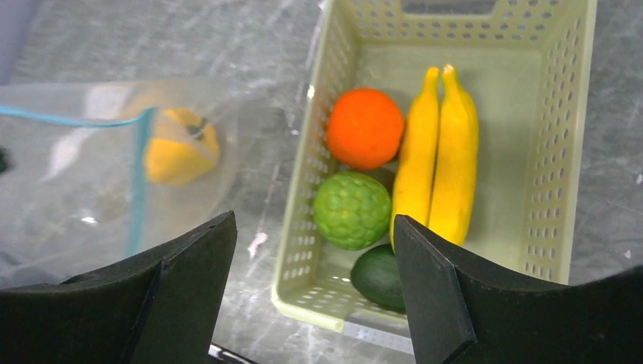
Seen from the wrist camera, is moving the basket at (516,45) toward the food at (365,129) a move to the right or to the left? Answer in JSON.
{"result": "left"}

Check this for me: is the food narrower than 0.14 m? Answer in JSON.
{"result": true}

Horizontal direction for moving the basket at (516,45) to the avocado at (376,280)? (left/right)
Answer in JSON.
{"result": "left"}

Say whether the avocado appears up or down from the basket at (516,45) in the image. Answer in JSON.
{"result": "down"}

